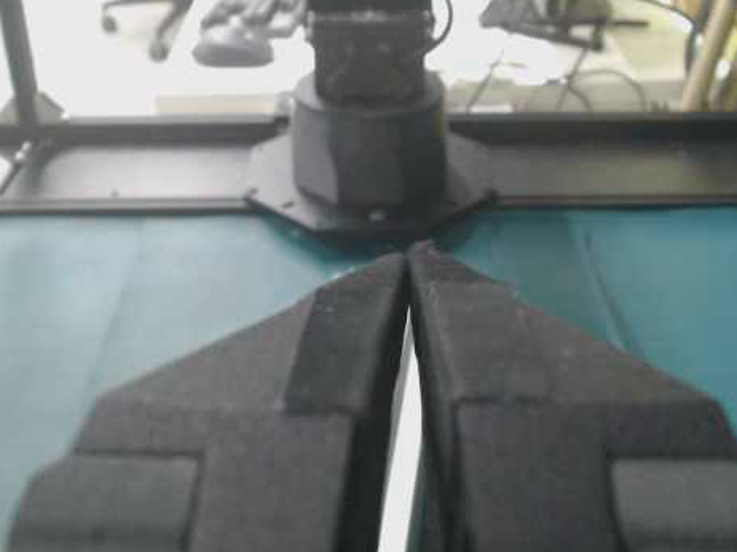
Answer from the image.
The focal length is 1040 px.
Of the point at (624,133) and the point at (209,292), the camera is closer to the point at (209,292).
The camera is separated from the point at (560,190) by 0.84 meters.
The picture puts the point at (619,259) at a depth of 0.74 meters.
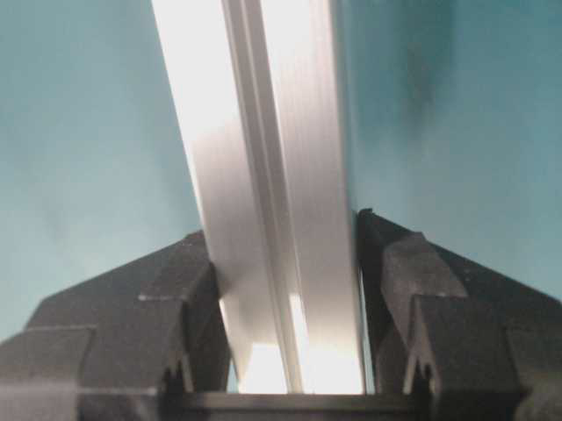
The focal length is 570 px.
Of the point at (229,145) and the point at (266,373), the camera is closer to the point at (229,145).
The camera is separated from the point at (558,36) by 0.20 meters.
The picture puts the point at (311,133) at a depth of 0.10 meters.
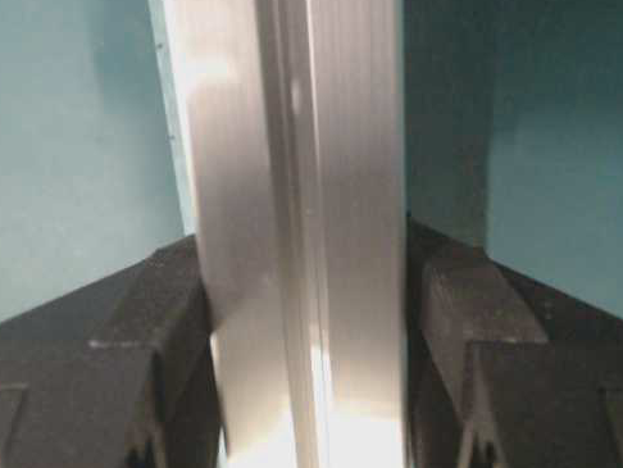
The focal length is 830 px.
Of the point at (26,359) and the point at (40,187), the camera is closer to the point at (26,359).
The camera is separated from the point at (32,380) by 0.08 meters.
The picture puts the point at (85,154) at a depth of 0.17 meters.
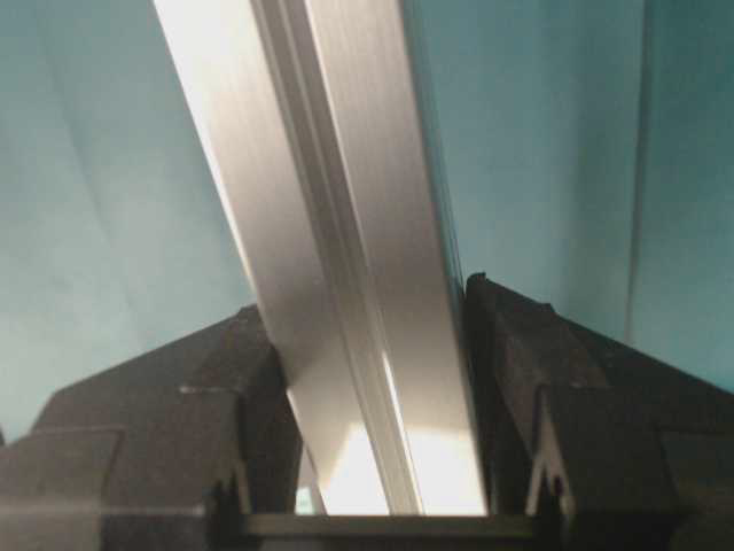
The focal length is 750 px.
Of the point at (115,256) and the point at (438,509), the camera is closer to the point at (438,509).
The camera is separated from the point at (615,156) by 0.40 meters.
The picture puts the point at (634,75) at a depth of 0.38 meters.
